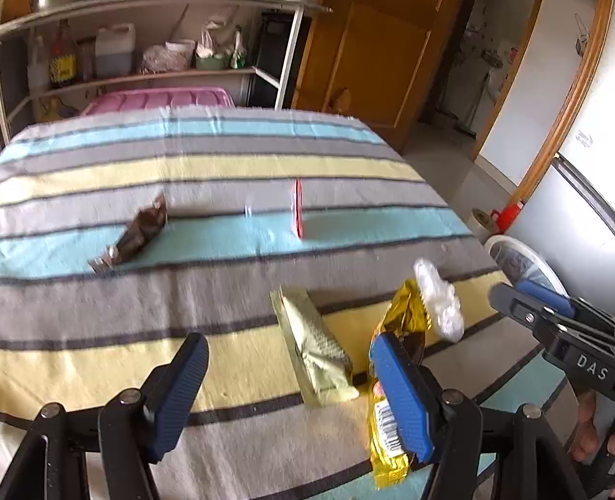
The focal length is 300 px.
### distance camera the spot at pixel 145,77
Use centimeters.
87.8 centimeters

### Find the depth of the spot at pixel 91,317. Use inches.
5.7 inches

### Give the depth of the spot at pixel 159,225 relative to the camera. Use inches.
8.0 inches

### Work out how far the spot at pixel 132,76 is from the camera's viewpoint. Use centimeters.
85.3 centimeters

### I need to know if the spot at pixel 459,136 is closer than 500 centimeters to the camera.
yes

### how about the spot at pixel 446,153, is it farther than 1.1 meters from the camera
yes

